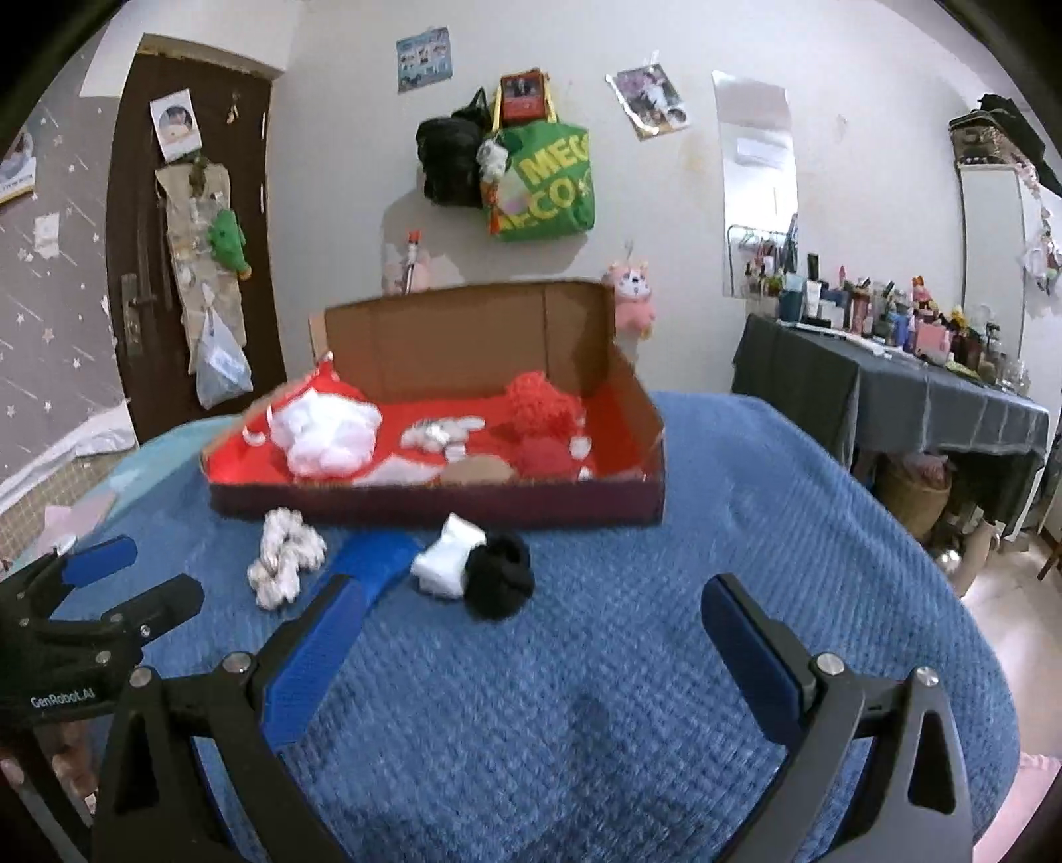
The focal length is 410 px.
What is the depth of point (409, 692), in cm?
15.6
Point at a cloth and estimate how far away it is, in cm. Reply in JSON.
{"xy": [849, 397], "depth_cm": 64.9}
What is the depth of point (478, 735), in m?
0.136
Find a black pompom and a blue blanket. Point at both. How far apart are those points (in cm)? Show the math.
Black pompom: pixel (499, 585), depth ~ 19.0 cm
Blue blanket: pixel (588, 726), depth ~ 13.9 cm
Difference in the image plane ~ 6.1 cm
Depth difference = 19.0 - 13.9 = 5.1 cm
Total distance = sqrt(difference in the image plane**2 + depth difference**2) = sqrt(6.1**2 + 5.1**2) = 8.0 cm
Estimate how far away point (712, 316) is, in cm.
123.6
